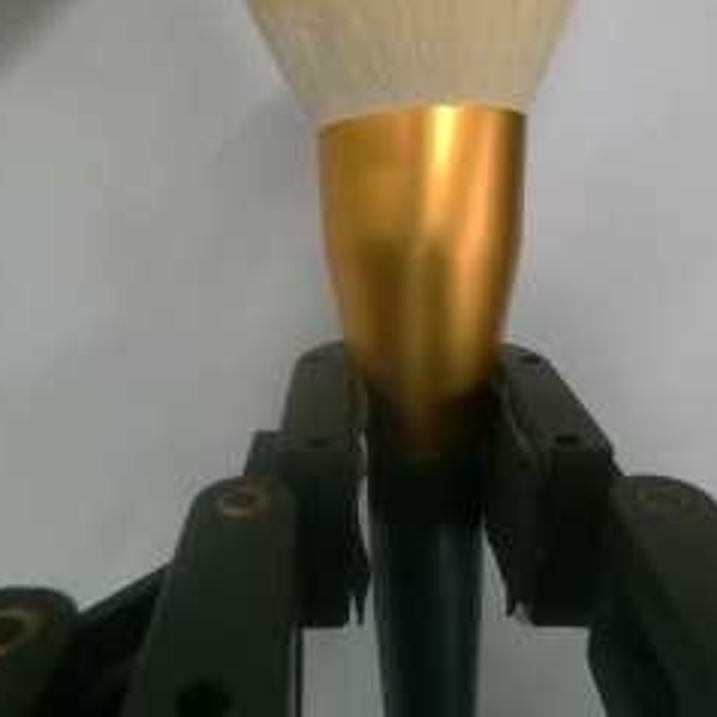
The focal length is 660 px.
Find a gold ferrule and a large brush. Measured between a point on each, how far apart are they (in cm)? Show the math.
Gold ferrule: at (423, 164), depth ≈ 7.2 cm
Large brush: at (414, 67), depth ≈ 6.8 cm
Difference across the image ≈ 0.9 cm
Depth difference = 7.2 - 6.8 = 0.4 cm
Straight-line distance = √(difference across the image² + depth difference²) = √(0.9² + 0.4²) = 1.0 cm
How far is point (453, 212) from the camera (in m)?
0.07
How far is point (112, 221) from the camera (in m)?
0.13
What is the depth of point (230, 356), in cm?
13.7
